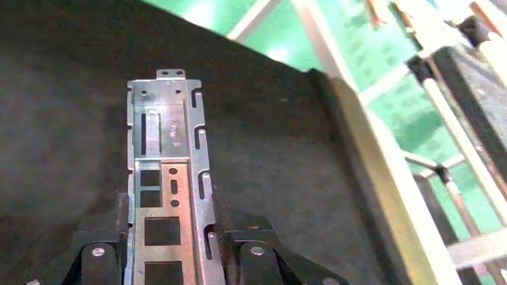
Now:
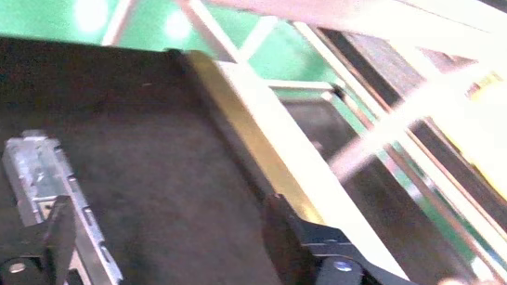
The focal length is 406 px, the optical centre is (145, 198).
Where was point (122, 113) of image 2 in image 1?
[253, 123]
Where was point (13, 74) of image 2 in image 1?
[150, 44]
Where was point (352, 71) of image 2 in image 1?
[477, 156]
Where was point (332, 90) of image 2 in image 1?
[434, 168]
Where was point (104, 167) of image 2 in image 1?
[225, 177]
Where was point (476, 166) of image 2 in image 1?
out of view
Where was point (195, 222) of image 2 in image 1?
hidden
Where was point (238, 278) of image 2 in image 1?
out of view
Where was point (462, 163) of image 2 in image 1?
out of view
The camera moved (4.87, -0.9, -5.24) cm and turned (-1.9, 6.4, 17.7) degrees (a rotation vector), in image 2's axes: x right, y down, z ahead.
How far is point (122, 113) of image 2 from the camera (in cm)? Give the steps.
Match in image 1: (253, 123)
Lens distortion: small
With the camera's turn undone = (253, 123) rotated by (1.9, -6.4, -17.7) degrees = (178, 89)
Parallax in x = 178 - 122 = 56 px
Pixels from centre = 178 - 145 = 33 px
Depth = (focal length * move right - pixels from centre * move ahead) / parallax = (406 * 4.87 - 33 * (-5.24)) / 56 = (1977.22 - (-172.92)) / 56 = 2150.14 / 56 = 38.4 cm
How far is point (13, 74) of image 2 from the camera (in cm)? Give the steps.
Match in image 1: (150, 44)
Lens distortion: small
With the camera's turn undone = (150, 44) rotated by (1.9, -6.4, -17.7) degrees = (55, 40)
Parallax in x = 55 - 13 = 42 px
Pixels from centre = 55 - 145 = -90 px
Depth = (focal length * move right - pixels from centre * move ahead) / parallax = (406 * 4.87 - (-90) * (-5.24)) / 42 = (1977.22 - 471.6) / 42 = 1505.62 / 42 = 35.8 cm
